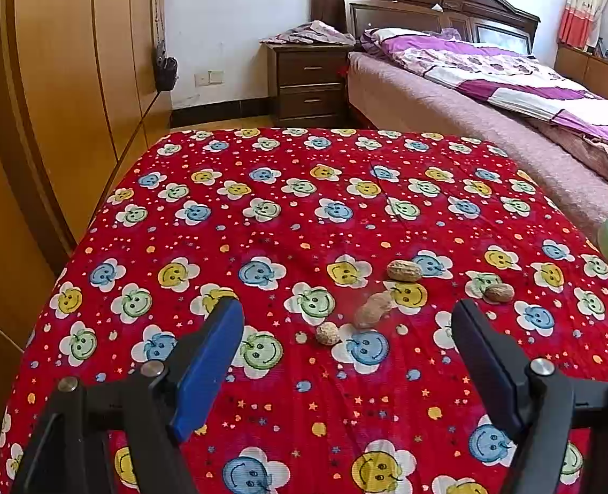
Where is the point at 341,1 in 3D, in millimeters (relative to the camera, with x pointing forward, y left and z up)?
(1619, -186, 1516)

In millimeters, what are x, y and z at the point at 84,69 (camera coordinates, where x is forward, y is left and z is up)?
(577, 551, 399)

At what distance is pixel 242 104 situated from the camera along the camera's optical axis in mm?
1961

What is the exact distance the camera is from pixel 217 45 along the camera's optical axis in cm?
167.0

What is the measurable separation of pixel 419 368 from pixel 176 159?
397mm

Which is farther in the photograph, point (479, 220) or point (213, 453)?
point (479, 220)

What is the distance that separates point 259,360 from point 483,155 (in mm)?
429

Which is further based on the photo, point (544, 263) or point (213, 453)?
point (544, 263)

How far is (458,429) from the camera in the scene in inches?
6.38

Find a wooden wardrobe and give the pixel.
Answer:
(76, 37)

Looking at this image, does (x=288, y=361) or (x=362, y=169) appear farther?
(x=362, y=169)

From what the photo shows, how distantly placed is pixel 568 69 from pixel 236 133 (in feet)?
11.444

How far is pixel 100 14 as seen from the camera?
598 millimetres

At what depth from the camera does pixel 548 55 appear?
2.157 meters

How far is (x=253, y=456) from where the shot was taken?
15.9 centimetres

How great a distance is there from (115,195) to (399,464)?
393 mm

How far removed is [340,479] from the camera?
14.8 centimetres

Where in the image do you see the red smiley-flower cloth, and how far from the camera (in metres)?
[300,214], 0.328 metres

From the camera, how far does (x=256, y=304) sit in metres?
0.244
